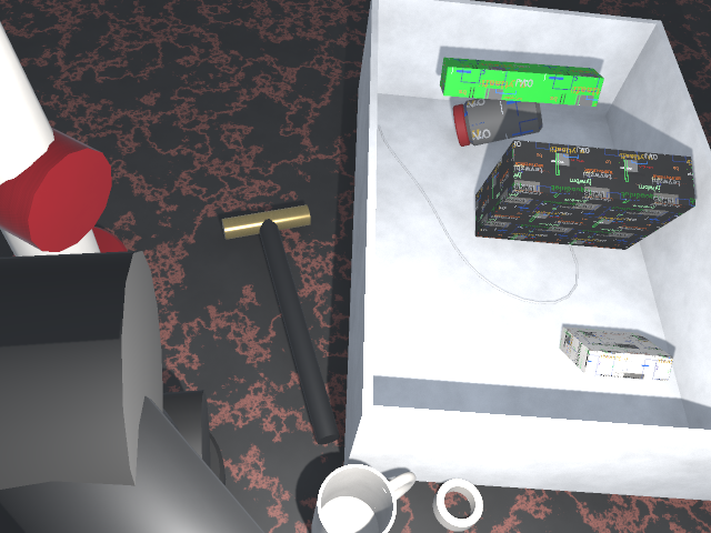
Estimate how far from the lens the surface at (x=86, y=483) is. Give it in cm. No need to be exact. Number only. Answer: 23
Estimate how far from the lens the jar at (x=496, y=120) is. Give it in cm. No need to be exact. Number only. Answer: 91
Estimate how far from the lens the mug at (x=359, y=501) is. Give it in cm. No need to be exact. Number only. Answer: 67
